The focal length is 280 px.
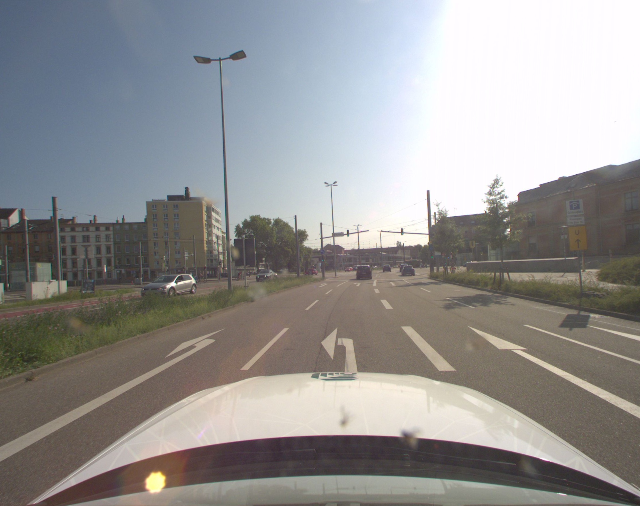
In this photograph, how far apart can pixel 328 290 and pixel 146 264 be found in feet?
264

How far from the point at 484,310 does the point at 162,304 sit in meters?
11.0

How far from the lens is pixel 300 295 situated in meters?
15.4

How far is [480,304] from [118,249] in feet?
311

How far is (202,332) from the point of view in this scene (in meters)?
6.89

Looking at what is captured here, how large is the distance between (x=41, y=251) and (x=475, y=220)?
106m

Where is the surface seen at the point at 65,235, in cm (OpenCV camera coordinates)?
(-7049, -450, 8024)

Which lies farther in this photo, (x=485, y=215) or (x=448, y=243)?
(x=448, y=243)

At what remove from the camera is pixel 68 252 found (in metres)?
80.1

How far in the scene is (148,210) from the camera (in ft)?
271

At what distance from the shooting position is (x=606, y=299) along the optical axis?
26.5 ft

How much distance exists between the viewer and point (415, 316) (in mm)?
8255

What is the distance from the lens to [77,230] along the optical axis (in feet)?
264

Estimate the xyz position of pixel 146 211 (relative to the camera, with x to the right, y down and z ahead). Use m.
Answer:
(-49.62, -11.62, 82.52)

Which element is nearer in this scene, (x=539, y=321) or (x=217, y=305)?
(x=539, y=321)

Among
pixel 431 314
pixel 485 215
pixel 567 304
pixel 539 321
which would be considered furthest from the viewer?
pixel 485 215

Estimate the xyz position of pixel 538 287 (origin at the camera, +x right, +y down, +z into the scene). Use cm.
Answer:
(927, 144, 1128)

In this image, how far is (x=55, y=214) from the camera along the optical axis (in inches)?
805

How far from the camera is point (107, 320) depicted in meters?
7.42

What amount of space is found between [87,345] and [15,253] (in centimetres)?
10708

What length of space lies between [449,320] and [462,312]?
61.1 inches

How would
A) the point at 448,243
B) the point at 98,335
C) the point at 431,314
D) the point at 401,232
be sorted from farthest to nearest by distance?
1. the point at 401,232
2. the point at 448,243
3. the point at 431,314
4. the point at 98,335
